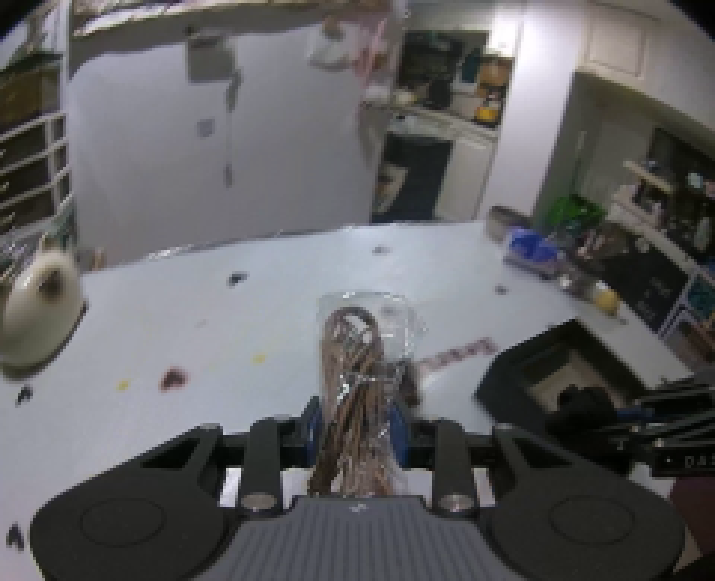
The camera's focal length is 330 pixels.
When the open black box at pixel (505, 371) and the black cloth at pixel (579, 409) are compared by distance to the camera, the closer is the black cloth.
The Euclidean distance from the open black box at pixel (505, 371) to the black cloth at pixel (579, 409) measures 5.6 inches.
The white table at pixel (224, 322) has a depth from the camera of 15.7 inches.
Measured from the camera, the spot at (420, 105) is 95.9 inches away.
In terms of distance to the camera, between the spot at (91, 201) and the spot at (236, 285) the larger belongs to the spot at (91, 201).
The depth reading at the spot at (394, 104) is 101.5 inches.
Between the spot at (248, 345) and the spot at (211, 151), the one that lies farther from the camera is the spot at (211, 151).
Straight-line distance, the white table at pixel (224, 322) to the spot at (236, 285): 3.2 inches.
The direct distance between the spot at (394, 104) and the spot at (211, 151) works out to 93.8 inches.
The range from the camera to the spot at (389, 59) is 36.2 inches.
